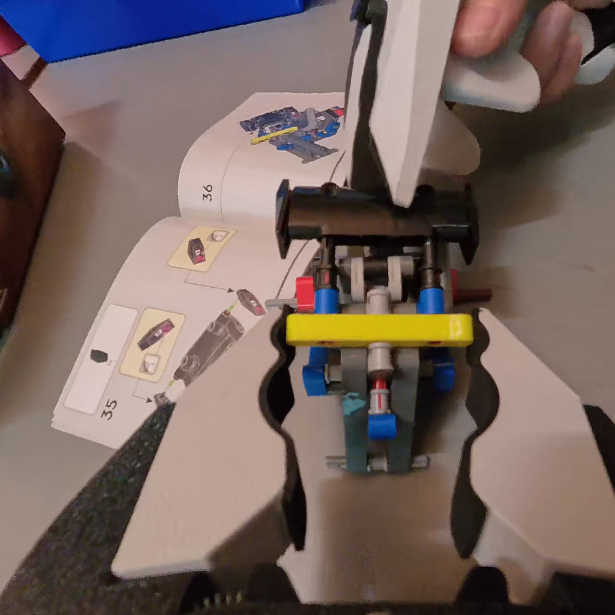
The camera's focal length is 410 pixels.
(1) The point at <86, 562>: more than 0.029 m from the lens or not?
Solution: Yes.
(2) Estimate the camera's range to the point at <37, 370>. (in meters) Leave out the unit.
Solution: 0.248
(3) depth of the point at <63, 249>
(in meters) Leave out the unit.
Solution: 0.304
